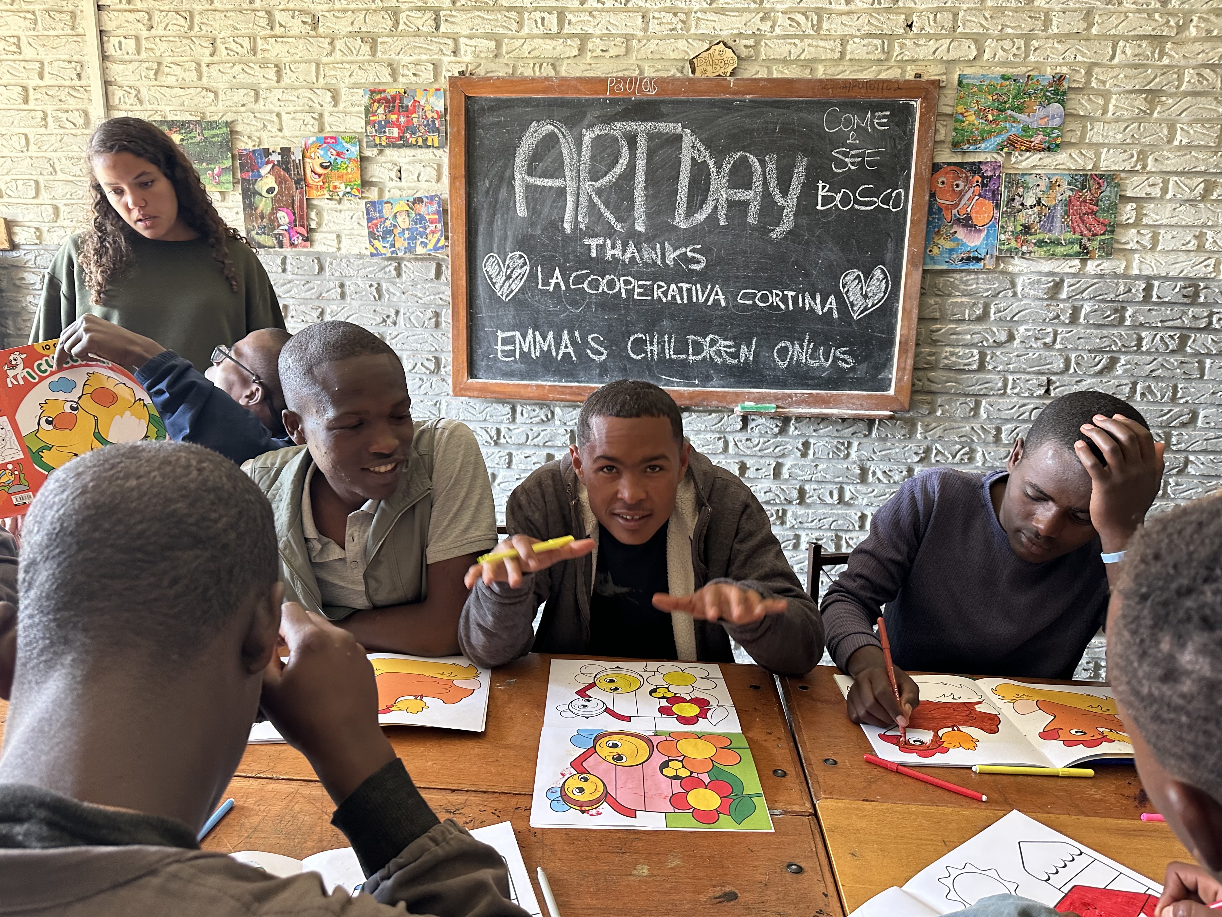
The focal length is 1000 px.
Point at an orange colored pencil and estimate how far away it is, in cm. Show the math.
Pixel: (891, 671)
Edge pixels: (880, 616), (904, 740)
Size in the image = sqrt((904 - 880)^2 + (740 - 616)^2) = 126 px
True size ≈ 17.2 cm
Distance from the camera = focal length * true size / size in the image = 1000 * 17.2 / 126 = 136.5 cm
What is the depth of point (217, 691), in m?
0.803
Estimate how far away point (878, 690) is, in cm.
132.8
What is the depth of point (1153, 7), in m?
2.421
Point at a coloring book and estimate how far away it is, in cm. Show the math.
Pixel: (1002, 724)
Edge pixels: (863, 727), (1122, 724)
Size in the image = sqrt((1122 - 863)^2 + (727 - 724)^2) = 259 px
True size ≈ 33.9 cm
Distance from the camera = focal length * true size / size in the image = 1000 * 33.9 / 259 = 130.9 cm
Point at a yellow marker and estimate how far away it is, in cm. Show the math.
Pixel: (1033, 770)
Edge pixels: (972, 768), (1094, 773)
Size in the image = sqrt((1094 - 972)^2 + (773 - 768)^2) = 122 px
True size ≈ 14.8 cm
Distance from the camera = focal length * true size / size in the image = 1000 * 14.8 / 122 = 121.3 cm
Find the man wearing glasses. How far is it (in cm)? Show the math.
Pixel: (195, 394)
Edge pixels: (65, 333), (290, 440)
Size in the image = sqrt((290 - 65)^2 + (440 - 333)^2) = 249 px
True size ≈ 43.0 cm
Distance from the camera = focal length * true size / size in the image = 1000 * 43.0 / 249 = 172.7 cm
